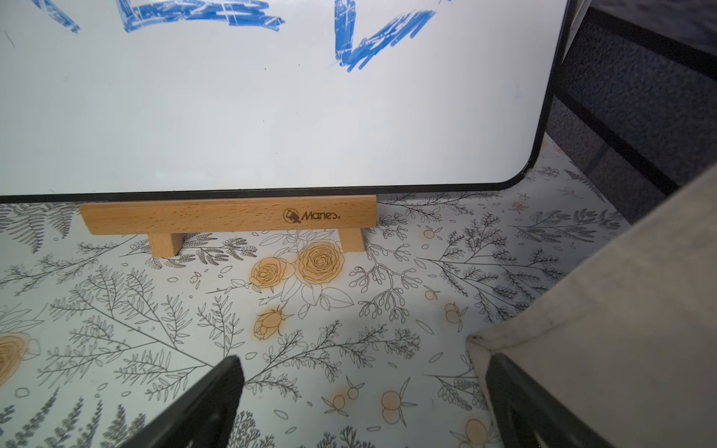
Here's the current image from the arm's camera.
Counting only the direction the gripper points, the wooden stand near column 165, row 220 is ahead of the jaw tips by 3.3 inches.
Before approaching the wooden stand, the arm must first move 5.1 inches left and 0.7 inches up.
